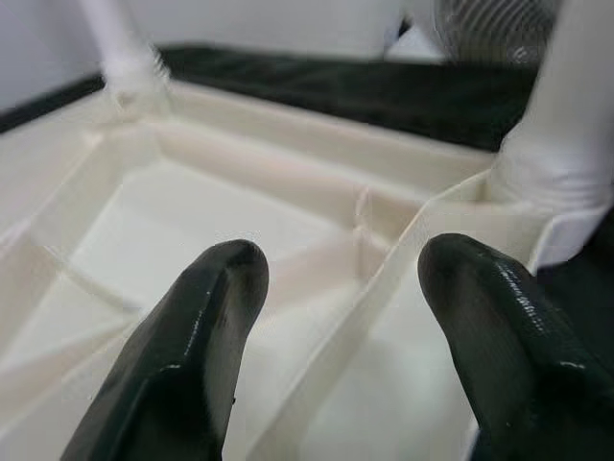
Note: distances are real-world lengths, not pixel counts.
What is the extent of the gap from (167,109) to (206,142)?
0.208 ft

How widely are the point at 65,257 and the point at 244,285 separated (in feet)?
0.59

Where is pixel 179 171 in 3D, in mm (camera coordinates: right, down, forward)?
(-92, -42, 270)

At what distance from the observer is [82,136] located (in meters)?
0.28

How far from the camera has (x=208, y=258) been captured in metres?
0.08

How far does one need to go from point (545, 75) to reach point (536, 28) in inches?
11.40

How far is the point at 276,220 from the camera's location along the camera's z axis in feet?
0.74

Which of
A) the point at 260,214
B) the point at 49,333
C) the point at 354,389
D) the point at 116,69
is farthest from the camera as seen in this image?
the point at 116,69

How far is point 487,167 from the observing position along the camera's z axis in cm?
22.3

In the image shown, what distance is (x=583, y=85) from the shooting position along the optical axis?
15.2 cm

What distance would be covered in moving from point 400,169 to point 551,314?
186mm

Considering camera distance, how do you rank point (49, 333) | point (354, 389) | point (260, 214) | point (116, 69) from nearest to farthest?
point (354, 389) → point (49, 333) → point (260, 214) → point (116, 69)

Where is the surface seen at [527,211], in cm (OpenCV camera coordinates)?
(10.3, -0.9, 18.3)

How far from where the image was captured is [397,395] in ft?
0.44

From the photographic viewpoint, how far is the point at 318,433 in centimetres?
12.9

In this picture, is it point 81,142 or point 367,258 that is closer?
point 367,258

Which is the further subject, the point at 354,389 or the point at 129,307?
the point at 129,307

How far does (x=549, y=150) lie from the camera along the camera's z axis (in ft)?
0.56

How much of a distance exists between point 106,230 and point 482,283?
0.22 metres

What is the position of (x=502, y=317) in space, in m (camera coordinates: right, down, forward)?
(0.033, 0.015, 0.066)

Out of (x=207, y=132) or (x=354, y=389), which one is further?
(x=207, y=132)

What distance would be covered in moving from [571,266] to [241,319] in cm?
17.3

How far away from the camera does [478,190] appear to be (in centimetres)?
20.4
